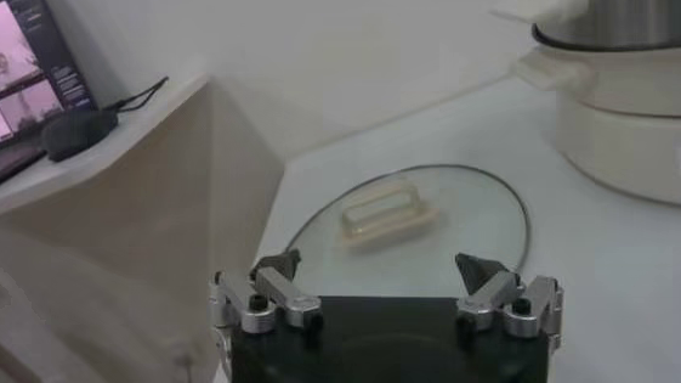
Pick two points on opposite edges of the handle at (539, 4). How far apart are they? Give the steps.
Real span ≈ 7.6 cm
Opposite edges: (495, 6), (587, 3)
Apparent span = √((587 − 495)² + (6 − 3)²) = 92 px
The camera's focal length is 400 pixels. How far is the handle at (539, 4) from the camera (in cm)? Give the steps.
Depth = focal length × real span / apparent span = 400 × 7.6 / 92 = 33.0 cm
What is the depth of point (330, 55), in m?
0.674
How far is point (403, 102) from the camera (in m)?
0.709
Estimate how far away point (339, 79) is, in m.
0.693
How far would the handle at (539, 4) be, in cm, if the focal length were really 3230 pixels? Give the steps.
Depth = focal length × real span / apparent span = 3230 × 7.6 / 92 = 266.8 cm
